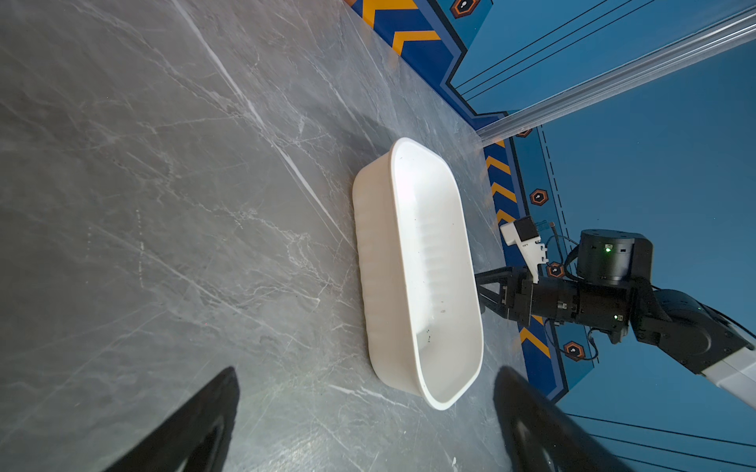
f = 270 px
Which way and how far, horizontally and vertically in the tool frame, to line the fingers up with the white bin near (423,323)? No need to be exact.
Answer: 0.08 metres to the right / 0.17 metres down
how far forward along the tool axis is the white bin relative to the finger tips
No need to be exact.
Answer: 0.20 metres
